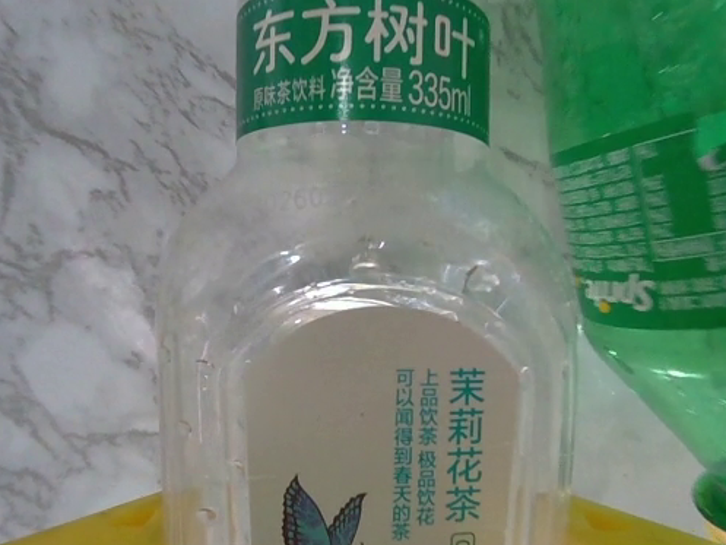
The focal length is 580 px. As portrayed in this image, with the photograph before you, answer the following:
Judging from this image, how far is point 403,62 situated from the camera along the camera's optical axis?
0.247ft

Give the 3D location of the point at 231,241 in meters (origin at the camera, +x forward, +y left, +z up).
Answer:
(0.072, 0.016, 0.004)

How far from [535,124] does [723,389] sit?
2.77 inches

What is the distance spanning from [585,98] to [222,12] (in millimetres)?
83

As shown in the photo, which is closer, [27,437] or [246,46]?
[246,46]

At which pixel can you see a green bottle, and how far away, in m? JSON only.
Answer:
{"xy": [687, 240], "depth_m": 0.082}

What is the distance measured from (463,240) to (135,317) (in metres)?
0.094

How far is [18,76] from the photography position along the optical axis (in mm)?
132

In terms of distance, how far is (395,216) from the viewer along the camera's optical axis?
70mm

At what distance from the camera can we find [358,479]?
0.063 m

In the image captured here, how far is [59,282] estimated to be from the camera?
136 mm

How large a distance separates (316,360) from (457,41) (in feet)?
0.156

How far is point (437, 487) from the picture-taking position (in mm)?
64

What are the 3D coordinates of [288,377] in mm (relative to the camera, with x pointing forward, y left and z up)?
(63, 8, -12)

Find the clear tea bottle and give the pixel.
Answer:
(365, 386)

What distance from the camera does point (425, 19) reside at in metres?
0.076

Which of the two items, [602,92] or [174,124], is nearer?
[602,92]

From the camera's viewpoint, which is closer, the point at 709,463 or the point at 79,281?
the point at 709,463

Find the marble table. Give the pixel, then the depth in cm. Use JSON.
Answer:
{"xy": [29, 240], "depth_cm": 13.5}

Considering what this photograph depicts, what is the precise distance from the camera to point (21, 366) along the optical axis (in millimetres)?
137
